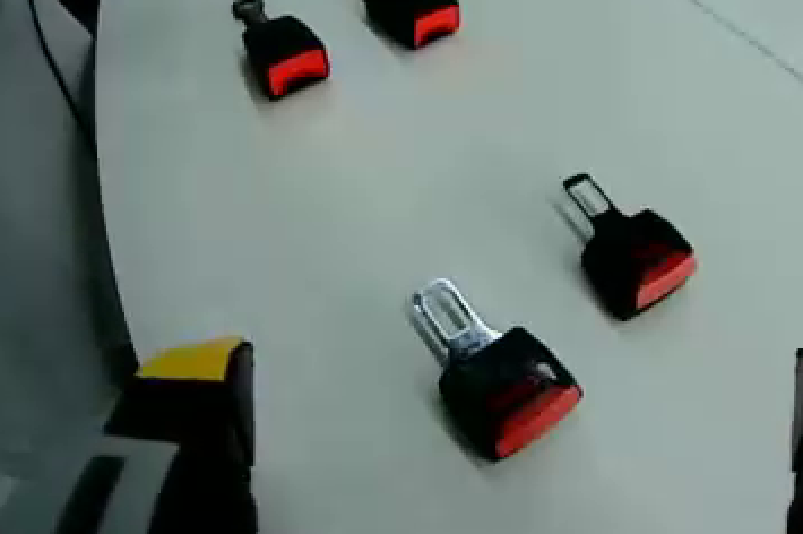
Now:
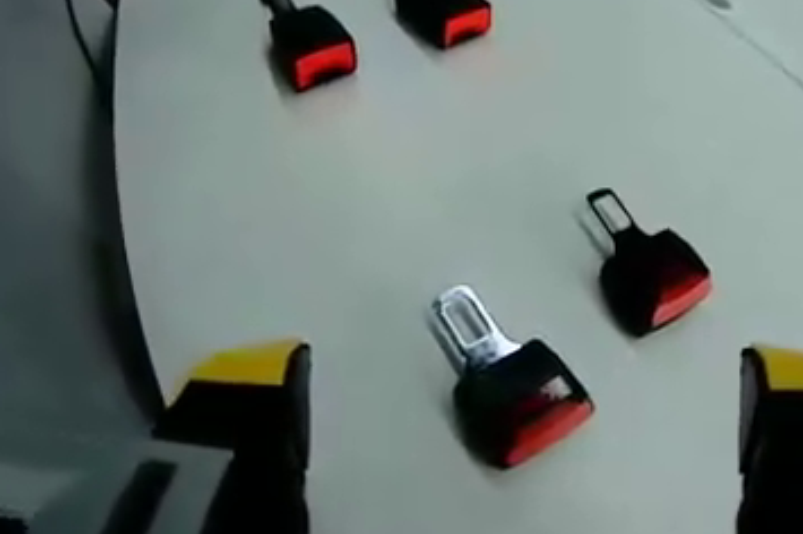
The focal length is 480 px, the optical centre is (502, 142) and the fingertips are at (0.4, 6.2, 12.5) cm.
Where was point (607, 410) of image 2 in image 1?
[594, 395]
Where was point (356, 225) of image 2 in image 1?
[333, 226]
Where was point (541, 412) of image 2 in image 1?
[528, 400]
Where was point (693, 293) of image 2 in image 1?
[676, 272]
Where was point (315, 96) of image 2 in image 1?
[289, 103]
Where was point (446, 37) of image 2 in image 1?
[416, 37]
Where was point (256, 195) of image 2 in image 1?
[234, 204]
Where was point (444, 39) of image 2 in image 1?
[414, 39]
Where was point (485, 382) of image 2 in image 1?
[469, 373]
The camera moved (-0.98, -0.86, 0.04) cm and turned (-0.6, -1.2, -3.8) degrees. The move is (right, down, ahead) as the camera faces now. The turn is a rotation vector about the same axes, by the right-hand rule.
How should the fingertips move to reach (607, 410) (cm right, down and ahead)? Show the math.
In image 1: (594, 395)
Lens distortion: too large to triangulate
Depth by eye: about 20.3 cm
Right of the camera: about 5.1 cm
Down from the camera: about 13.0 cm
From the fingertips = (right, down, depth) - fingertips = (5.1, 13.0, 20.3) - (0.4, 6.2, 12.5) = (4.7, 6.8, 7.8) cm
If I closed now, would that point be between the fingertips? no
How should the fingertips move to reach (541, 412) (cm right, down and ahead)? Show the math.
In image 1: (528, 400)
Lens distortion: too large to triangulate
Depth by eye: about 17.5 cm
Right of the camera: about 1.6 cm
Down from the camera: about 11.2 cm
From the fingertips = (right, down, depth) - fingertips = (1.6, 11.2, 17.5) - (0.4, 6.2, 12.5) = (1.2, 5.0, 5.0) cm
If I closed now, would that point be between the fingertips? no
